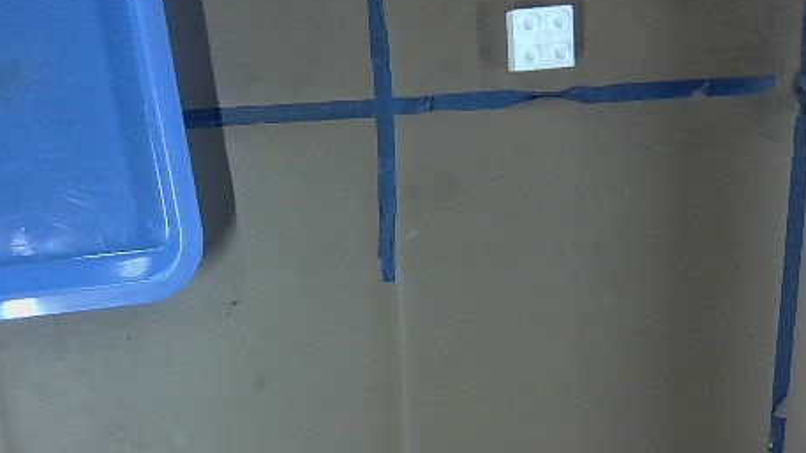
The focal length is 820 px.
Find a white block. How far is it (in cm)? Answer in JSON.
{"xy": [542, 30], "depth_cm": 43.2}
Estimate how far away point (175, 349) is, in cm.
49.3
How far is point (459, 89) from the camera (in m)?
0.457
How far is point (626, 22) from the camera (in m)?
0.449
